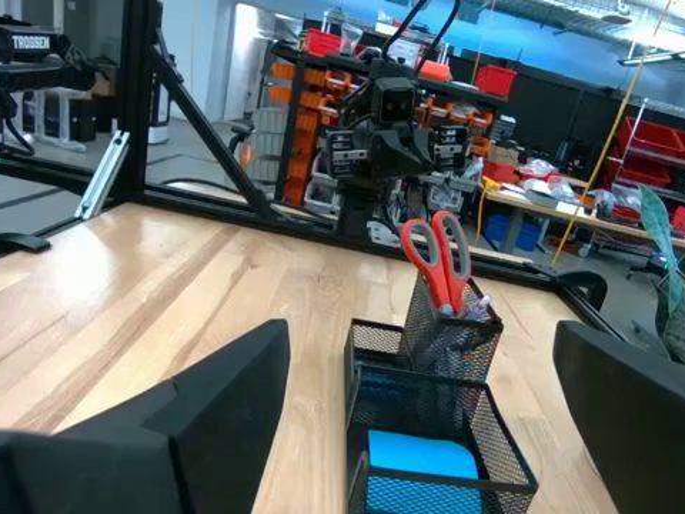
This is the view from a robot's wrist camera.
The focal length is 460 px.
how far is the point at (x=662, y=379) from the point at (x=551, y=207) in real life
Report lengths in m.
Straight line: 2.388 m.
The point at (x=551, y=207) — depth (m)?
About 2.225 m from the camera.
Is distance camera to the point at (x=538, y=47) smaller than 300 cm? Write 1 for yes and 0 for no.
0
